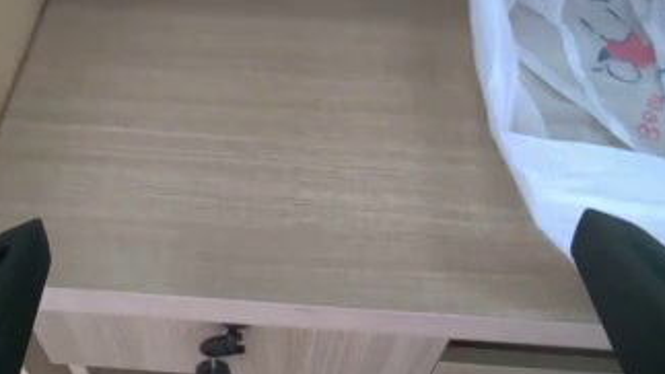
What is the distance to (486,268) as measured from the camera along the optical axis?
0.419 meters

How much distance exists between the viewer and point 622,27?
1.905 ft

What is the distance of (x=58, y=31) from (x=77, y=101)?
0.261 feet

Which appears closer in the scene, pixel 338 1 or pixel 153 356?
pixel 153 356

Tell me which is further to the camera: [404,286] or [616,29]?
[616,29]

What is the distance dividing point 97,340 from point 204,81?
0.658ft

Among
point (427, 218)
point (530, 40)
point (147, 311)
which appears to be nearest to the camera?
point (147, 311)

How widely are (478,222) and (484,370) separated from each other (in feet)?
0.400

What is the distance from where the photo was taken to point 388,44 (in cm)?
54.5

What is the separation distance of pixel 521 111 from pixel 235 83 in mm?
204

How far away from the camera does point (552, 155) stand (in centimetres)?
36.8

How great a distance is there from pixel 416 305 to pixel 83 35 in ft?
1.054

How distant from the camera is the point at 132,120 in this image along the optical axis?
46.0cm

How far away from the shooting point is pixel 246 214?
1.379 feet

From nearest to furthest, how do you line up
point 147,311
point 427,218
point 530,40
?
point 147,311 < point 427,218 < point 530,40

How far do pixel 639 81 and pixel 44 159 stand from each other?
0.432 meters

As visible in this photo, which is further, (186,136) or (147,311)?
(186,136)

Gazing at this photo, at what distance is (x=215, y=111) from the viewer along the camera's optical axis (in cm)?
47.4

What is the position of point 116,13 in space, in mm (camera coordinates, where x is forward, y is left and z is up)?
(530, 170, 135)

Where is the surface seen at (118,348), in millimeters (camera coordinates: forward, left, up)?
(460, 153, -115)

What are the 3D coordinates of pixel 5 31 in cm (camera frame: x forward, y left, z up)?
(45.3, 22.4, 10.7)

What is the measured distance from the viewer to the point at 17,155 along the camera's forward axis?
0.428 metres

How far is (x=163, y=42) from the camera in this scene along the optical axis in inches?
20.29
